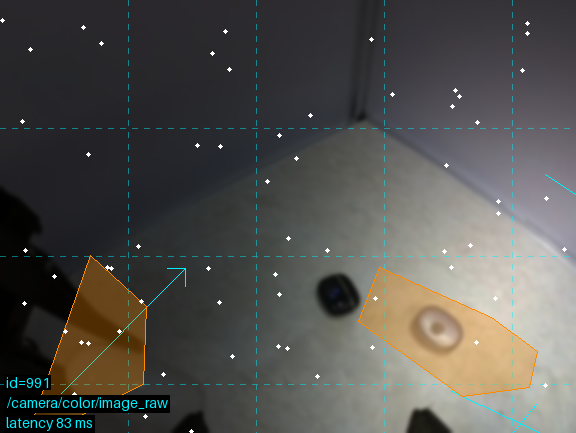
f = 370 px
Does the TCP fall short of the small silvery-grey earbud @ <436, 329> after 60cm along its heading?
no
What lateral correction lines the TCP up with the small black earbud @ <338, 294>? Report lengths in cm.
right: 4.1cm
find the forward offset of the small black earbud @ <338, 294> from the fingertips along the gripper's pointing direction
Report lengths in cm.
~31.3cm
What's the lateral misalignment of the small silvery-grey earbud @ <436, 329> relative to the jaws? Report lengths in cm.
right: 15.3cm
